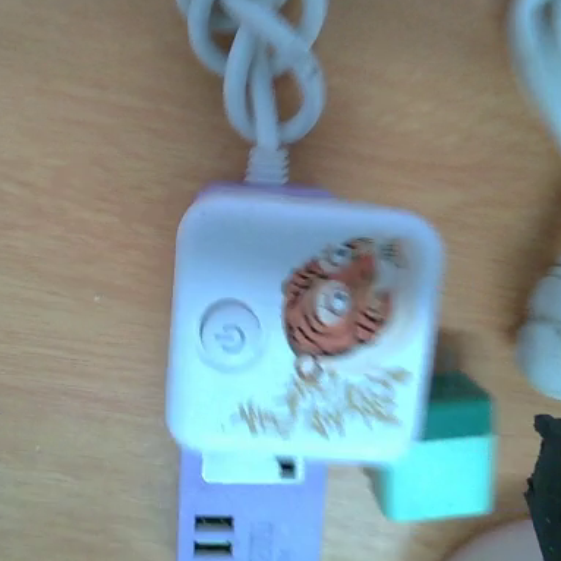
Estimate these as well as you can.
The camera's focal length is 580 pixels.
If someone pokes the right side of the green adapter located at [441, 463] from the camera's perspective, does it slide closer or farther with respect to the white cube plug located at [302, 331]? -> Closer
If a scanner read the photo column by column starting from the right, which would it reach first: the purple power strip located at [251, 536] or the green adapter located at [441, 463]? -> The green adapter
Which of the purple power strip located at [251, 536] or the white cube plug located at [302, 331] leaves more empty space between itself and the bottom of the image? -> The white cube plug
